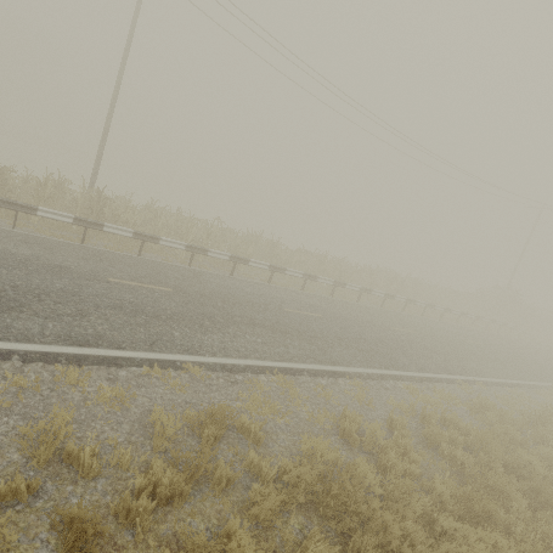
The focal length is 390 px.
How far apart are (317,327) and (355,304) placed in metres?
7.62

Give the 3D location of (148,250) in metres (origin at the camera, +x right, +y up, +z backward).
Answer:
(-5.23, 1.03, -15.52)

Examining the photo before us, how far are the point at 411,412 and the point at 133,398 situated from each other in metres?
6.35

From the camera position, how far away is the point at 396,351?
13.4 m

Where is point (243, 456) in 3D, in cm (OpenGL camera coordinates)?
(-47, -250, -540)

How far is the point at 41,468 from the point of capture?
4.01m

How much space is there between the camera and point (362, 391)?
9.41 meters

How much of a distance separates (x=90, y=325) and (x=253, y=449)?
3788 millimetres

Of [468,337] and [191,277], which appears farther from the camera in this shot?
[468,337]

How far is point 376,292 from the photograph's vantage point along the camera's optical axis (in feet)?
70.6

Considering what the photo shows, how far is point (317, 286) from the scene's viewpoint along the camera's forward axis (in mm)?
22369

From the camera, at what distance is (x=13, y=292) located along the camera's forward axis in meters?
7.09

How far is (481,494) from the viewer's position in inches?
242

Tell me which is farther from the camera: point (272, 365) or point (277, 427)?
point (272, 365)

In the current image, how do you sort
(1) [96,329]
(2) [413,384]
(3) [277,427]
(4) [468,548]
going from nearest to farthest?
(4) [468,548] < (3) [277,427] < (1) [96,329] < (2) [413,384]

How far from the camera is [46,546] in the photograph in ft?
10.9

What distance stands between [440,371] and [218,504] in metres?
10.6

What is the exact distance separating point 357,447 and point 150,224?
1271 centimetres

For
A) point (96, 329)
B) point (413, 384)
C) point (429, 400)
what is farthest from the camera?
point (413, 384)

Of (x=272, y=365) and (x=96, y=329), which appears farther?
(x=272, y=365)
